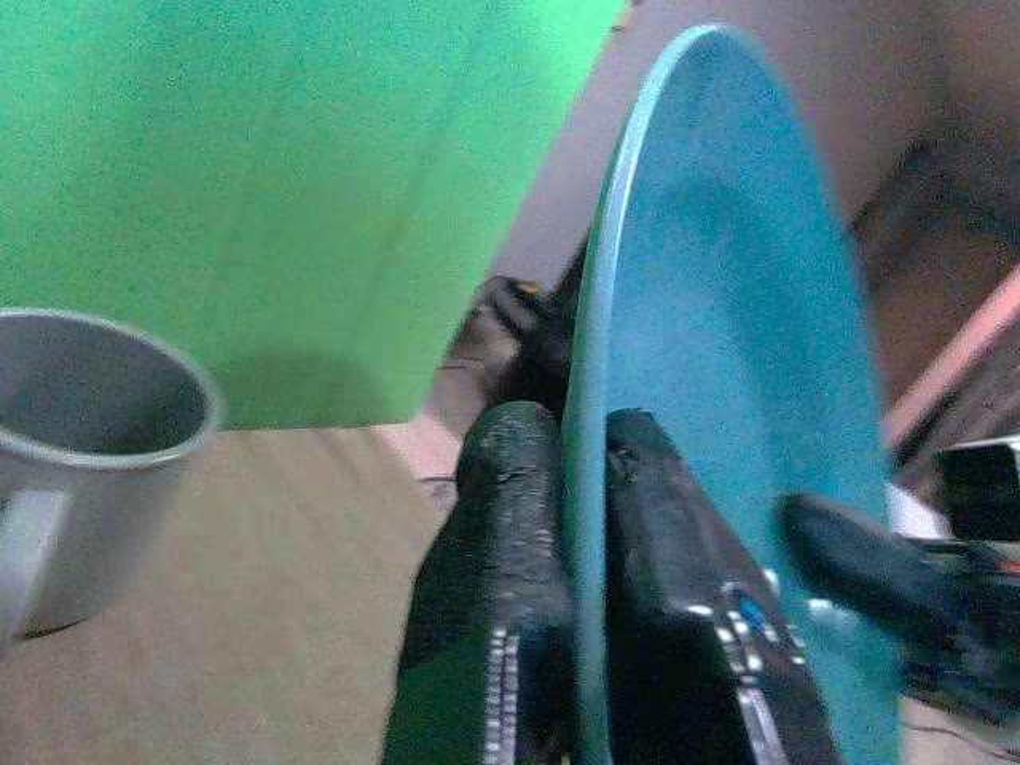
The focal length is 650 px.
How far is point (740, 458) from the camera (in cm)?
19.6
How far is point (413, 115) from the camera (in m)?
0.332
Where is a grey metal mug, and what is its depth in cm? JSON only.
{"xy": [66, 474], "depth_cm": 19.6}
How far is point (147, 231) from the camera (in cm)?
28.2
